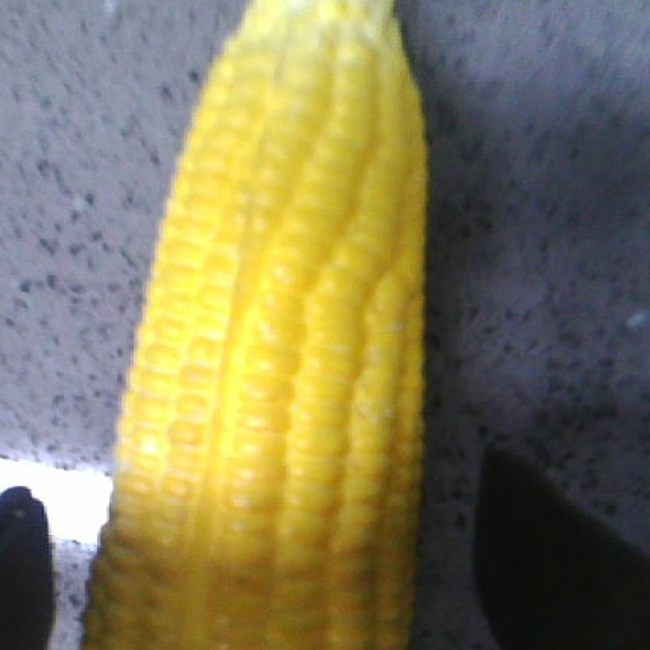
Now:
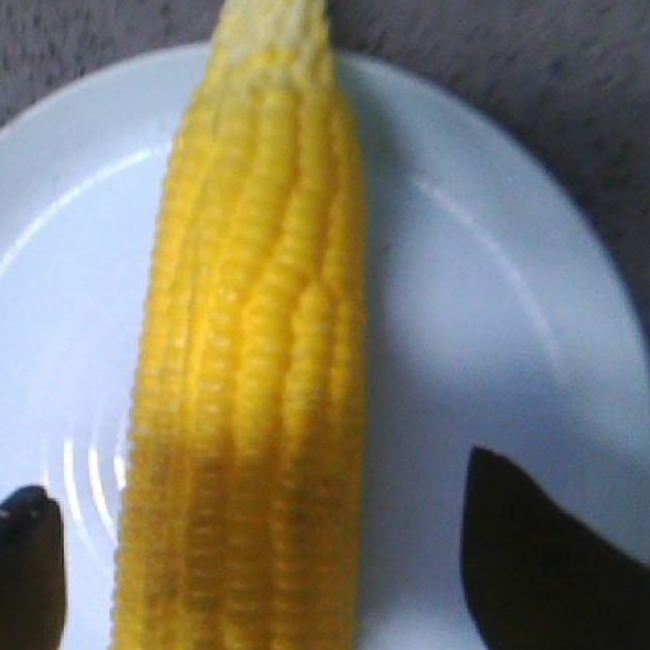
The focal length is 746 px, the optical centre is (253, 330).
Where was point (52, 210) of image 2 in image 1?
out of view
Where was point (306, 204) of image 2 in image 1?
moved
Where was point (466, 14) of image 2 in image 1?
out of view
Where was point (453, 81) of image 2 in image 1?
out of view
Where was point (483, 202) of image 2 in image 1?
out of view
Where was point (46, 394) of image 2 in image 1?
out of view
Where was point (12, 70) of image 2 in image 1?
out of view
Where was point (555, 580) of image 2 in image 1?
on the gripper
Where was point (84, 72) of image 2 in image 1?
out of view
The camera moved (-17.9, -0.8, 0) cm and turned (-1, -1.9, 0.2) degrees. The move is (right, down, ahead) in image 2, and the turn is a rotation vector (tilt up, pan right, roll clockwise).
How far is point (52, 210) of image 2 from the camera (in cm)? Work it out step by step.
Same point in image 1: out of view, so can't triangulate
Depth ≈ 18.8 cm
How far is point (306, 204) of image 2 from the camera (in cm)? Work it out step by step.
Same point in image 1: it moved, so can't triangulate
Depth ≈ 13.5 cm
